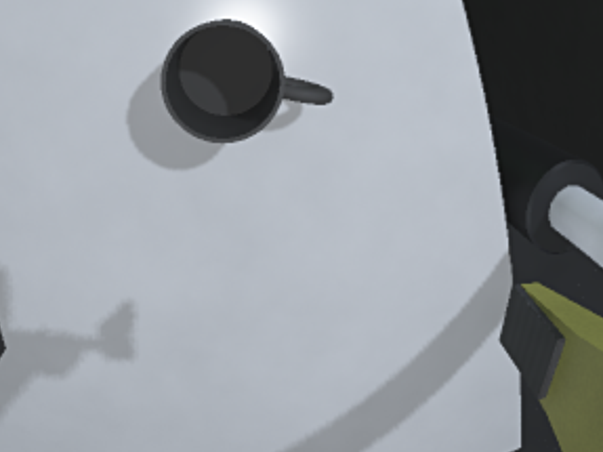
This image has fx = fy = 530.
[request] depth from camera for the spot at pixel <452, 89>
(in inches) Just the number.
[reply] 15.6
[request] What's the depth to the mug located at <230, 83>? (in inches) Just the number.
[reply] 14.6
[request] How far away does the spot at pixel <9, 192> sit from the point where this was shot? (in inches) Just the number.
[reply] 15.2
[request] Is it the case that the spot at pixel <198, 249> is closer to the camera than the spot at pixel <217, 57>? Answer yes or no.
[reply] no
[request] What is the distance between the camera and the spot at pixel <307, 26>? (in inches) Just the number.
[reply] 14.4
